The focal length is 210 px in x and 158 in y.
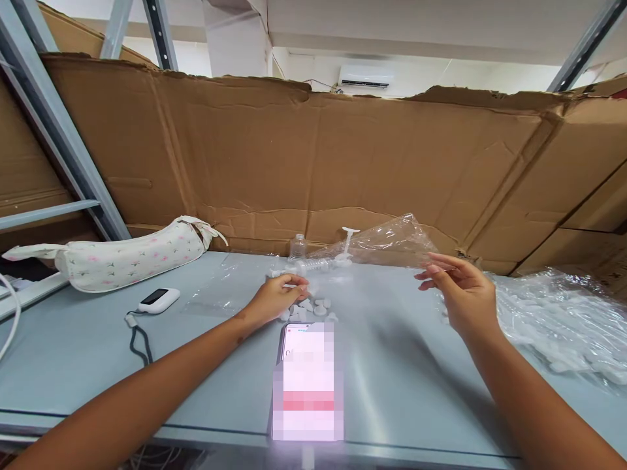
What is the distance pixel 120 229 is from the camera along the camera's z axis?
19.51 inches

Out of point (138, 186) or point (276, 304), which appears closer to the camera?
point (276, 304)

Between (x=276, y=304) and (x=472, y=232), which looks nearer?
(x=276, y=304)

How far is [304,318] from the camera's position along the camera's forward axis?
0.35 meters

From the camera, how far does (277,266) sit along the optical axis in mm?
500

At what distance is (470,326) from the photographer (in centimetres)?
24.8

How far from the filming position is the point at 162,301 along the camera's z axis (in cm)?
34.5

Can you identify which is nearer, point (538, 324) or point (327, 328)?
point (327, 328)

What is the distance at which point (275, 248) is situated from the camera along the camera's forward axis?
1.788 feet

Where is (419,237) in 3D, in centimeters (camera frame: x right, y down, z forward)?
(14.2, 0.4, 28.1)

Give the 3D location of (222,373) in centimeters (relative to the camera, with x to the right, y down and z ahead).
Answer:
(-13.1, 26.3, 29.0)

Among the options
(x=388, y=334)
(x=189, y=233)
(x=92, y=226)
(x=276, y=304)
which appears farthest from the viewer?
(x=92, y=226)

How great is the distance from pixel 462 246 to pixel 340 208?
335mm

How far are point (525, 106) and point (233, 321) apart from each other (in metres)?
0.65

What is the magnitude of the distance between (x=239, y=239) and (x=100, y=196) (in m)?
0.32

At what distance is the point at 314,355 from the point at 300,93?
1.879ft

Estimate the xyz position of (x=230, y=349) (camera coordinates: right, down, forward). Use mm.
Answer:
(-106, 195, 260)

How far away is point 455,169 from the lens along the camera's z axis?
441mm

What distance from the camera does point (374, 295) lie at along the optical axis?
0.44 metres

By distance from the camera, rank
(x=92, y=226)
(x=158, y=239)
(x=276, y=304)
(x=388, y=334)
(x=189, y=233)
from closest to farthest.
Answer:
(x=276, y=304) < (x=388, y=334) < (x=158, y=239) < (x=189, y=233) < (x=92, y=226)

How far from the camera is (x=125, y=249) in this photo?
1.176 ft

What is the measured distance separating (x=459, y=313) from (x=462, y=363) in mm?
140

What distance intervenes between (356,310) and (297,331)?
130 millimetres
